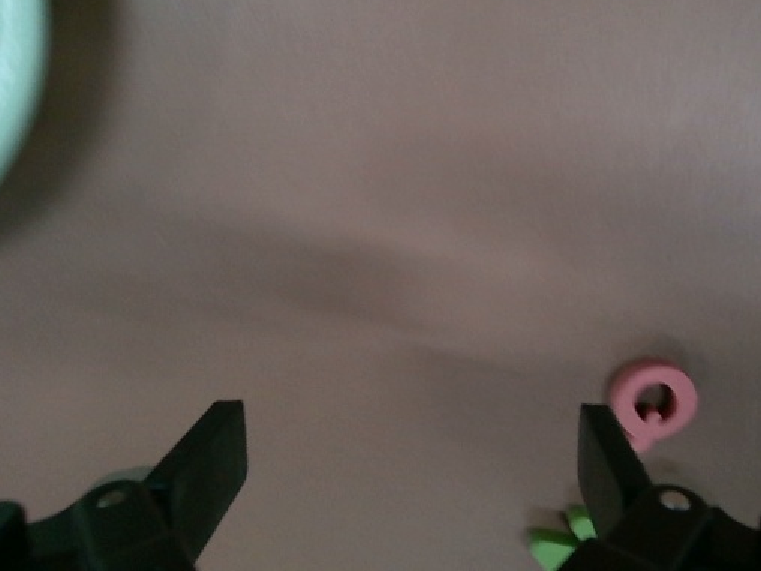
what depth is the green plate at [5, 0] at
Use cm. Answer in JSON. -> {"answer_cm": 17.7}
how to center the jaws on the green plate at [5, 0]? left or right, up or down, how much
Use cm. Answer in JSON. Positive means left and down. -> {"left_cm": 12.6, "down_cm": -12.7}
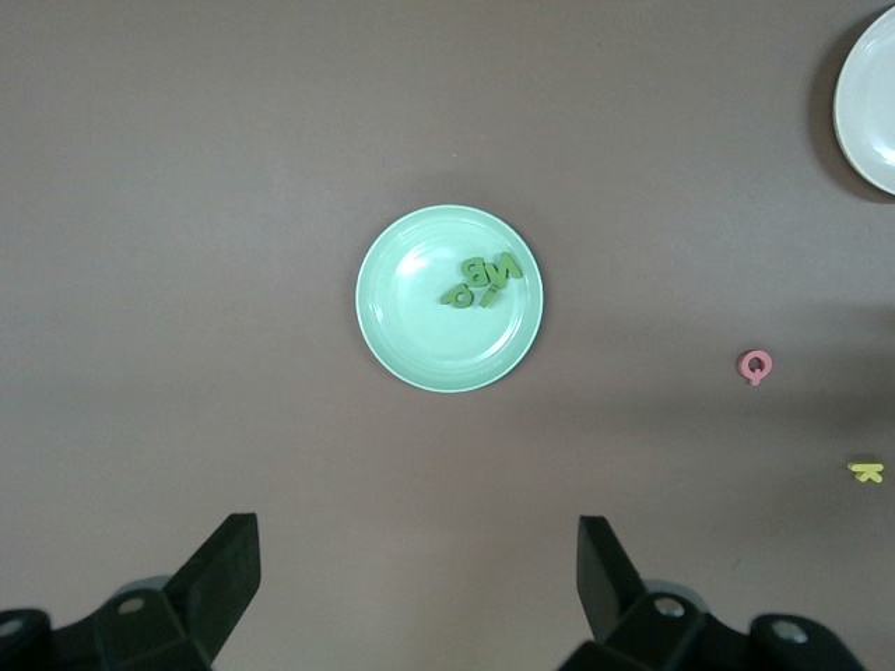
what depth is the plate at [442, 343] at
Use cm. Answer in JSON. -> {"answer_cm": 60.4}
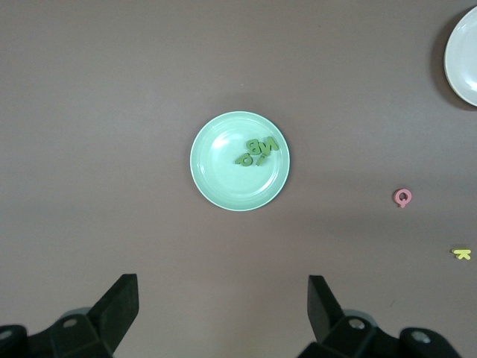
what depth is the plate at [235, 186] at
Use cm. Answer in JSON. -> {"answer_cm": 60.5}
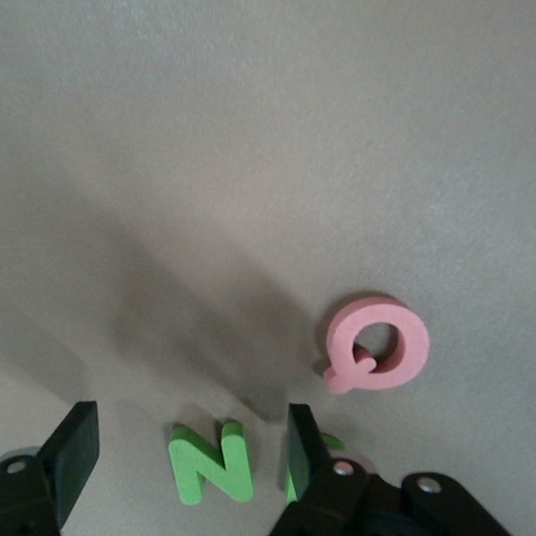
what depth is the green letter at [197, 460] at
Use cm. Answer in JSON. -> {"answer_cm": 16.4}
